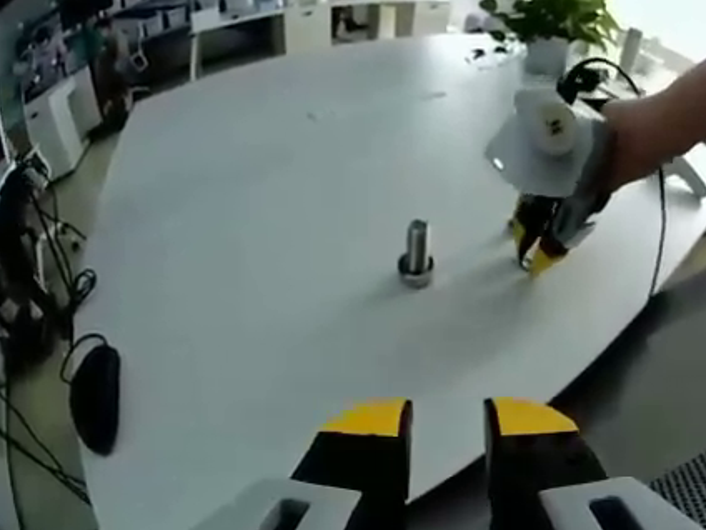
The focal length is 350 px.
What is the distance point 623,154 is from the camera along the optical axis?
0.195m

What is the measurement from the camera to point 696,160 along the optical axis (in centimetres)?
48.7

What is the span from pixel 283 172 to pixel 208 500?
43.1 cm

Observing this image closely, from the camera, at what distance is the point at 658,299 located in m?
0.293

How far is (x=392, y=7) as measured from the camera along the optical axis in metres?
2.919

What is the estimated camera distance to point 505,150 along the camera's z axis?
0.221 meters

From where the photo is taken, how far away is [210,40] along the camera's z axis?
4.232m

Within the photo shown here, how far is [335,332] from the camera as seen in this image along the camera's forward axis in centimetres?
32.0

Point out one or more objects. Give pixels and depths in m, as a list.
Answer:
- white table [272,189]: 0.483 m

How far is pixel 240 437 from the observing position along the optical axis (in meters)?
0.260

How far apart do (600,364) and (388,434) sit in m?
0.285

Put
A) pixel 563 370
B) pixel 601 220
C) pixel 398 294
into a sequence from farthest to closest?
1. pixel 601 220
2. pixel 398 294
3. pixel 563 370

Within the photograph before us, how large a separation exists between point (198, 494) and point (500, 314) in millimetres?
320

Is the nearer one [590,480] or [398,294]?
[590,480]

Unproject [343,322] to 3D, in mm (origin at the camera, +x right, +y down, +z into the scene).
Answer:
(-10, 53, 326)

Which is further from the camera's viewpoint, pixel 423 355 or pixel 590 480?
pixel 423 355

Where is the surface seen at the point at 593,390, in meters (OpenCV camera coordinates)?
(0.206, 0.119, 0.247)

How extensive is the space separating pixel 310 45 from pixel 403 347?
10.380 ft
